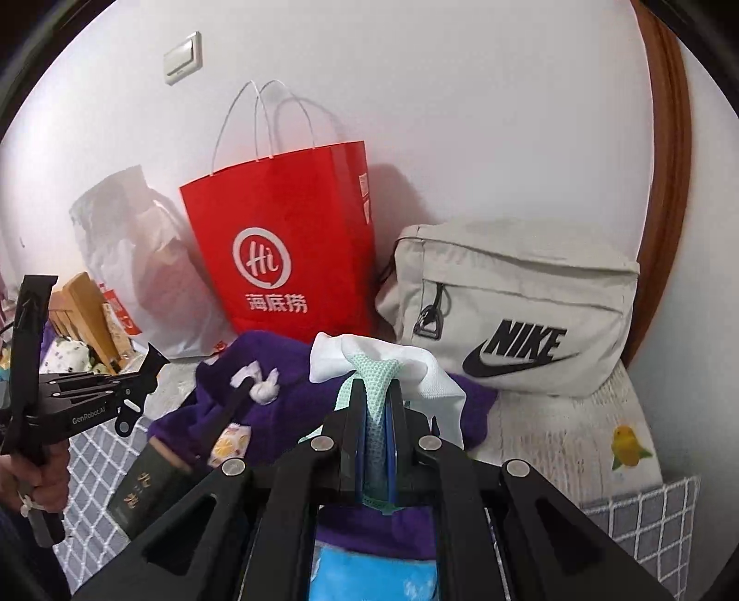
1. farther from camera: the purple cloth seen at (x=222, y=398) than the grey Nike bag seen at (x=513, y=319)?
yes
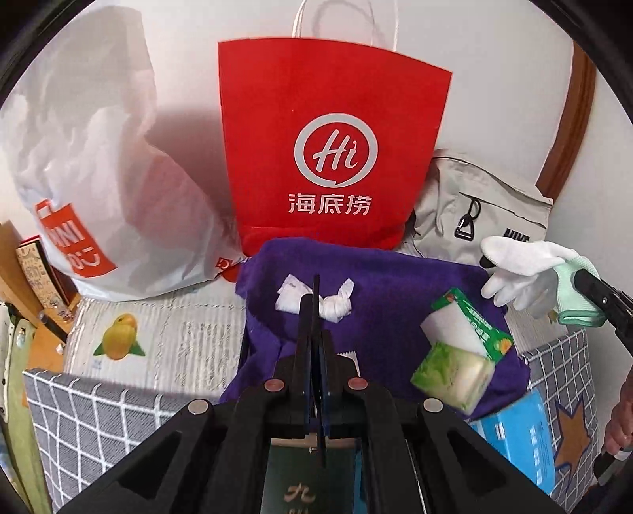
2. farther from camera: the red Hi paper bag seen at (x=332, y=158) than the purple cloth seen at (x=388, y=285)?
no
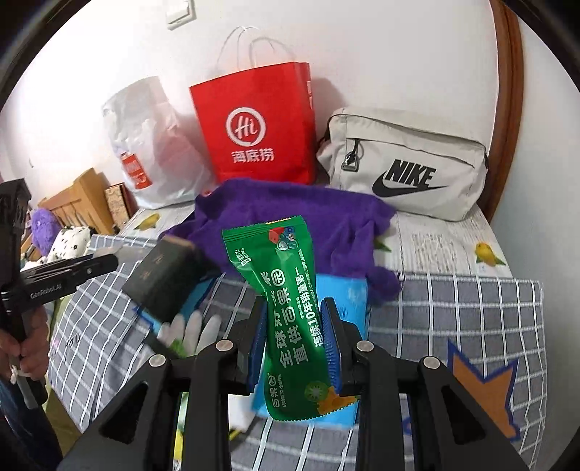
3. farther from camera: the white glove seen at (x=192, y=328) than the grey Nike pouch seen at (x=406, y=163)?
no
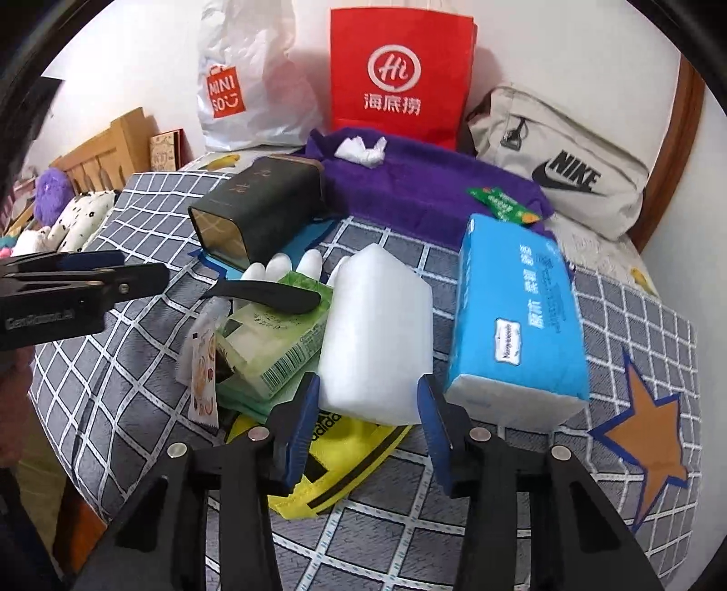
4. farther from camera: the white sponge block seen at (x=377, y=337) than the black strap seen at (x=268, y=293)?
no
